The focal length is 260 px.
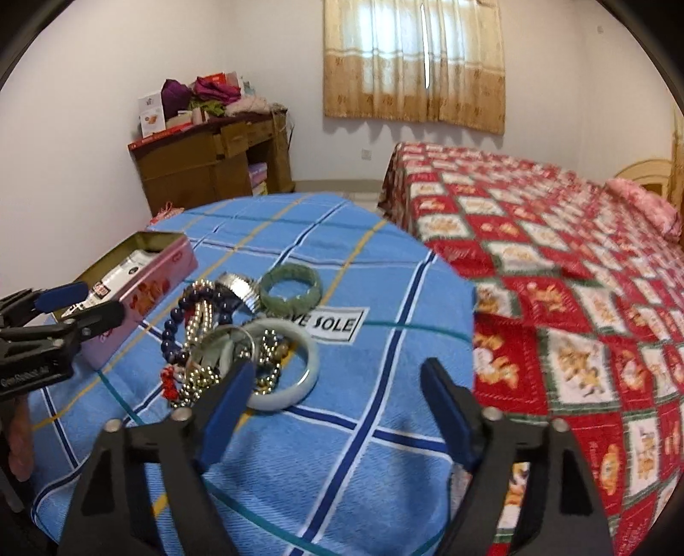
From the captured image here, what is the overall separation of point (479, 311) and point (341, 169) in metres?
2.164

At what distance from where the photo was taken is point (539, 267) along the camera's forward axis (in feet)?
0.811

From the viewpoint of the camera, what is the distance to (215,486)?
0.342 ft

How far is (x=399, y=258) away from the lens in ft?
0.827

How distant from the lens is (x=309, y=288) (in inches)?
10.05

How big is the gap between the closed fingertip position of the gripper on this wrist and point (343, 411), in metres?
0.038

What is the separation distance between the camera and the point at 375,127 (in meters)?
1.795

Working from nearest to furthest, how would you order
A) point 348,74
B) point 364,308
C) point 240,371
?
point 240,371 → point 364,308 → point 348,74

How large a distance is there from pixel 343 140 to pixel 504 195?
180.7 centimetres

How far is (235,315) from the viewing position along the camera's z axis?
0.232 meters

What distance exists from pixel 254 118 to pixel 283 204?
1.338m

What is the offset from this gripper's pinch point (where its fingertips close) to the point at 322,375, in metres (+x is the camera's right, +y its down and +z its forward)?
(-0.009, 0.020, 0.042)

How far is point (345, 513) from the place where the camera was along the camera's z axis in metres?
0.093

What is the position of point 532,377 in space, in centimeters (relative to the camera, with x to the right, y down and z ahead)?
(15.4, 6.7, 15.4)

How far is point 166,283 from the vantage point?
0.261 meters

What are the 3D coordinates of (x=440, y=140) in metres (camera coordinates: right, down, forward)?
(0.870, -1.236, 1.765)

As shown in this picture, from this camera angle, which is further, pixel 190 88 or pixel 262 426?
pixel 190 88

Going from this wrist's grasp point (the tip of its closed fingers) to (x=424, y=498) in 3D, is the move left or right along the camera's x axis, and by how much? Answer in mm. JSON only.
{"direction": "right", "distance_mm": 43}

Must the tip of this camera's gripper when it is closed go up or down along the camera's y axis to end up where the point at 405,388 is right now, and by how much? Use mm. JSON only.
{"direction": "down", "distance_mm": 21}

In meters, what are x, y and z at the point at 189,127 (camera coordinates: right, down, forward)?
(-0.673, -0.763, 0.905)

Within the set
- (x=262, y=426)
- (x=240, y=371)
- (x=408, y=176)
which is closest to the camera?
(x=240, y=371)

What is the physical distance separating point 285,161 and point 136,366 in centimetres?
210.7

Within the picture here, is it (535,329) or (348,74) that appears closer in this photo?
(535,329)

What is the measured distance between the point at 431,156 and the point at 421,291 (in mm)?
836

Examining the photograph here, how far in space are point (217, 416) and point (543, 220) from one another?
565 millimetres

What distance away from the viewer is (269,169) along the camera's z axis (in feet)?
5.892

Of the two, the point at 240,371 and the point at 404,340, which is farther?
the point at 404,340
